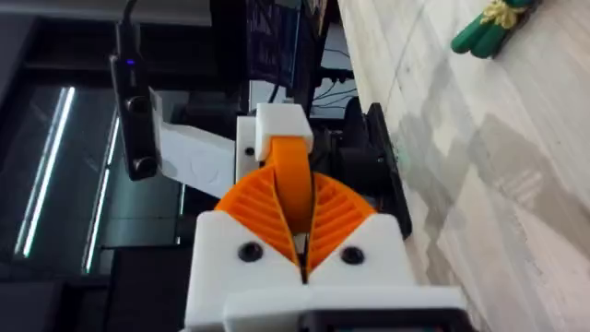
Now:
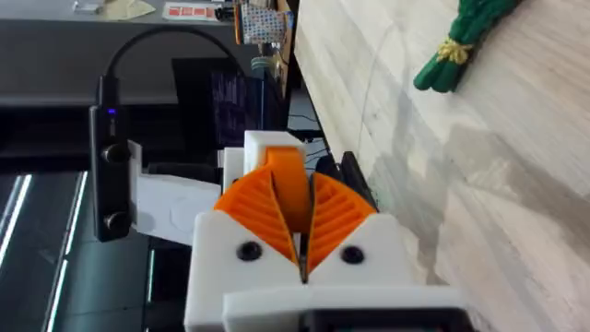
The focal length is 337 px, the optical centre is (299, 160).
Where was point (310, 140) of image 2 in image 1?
[342, 81]
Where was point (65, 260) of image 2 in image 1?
[108, 170]
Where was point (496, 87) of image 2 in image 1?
[541, 61]
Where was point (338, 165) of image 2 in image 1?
[364, 116]
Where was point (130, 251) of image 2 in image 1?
hidden
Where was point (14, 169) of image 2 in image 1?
[58, 80]
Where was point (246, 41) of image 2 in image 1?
out of view
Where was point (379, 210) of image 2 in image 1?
[398, 168]
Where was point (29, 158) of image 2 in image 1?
[72, 71]
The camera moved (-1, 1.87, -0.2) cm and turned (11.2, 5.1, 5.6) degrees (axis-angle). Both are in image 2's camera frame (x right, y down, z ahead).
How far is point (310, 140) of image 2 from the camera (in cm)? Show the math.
Same point in image 1: (342, 81)
Lens distortion: small
Without the rotation = (342, 81) rotated by (-11.2, -5.1, -5.6) degrees = (307, 146)
Disparity in y = 146 - 140 = 6 px, too small to triangulate
Depth by eye ≈ 123.5 cm
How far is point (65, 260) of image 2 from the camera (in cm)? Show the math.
Same point in image 1: (108, 170)
Lens distortion: small
Without the rotation = (108, 170) rotated by (-11.2, -5.1, -5.6) degrees = (65, 262)
Disparity in y = 262 - 260 = 2 px, too small to triangulate
Depth by eye ≈ 385.6 cm
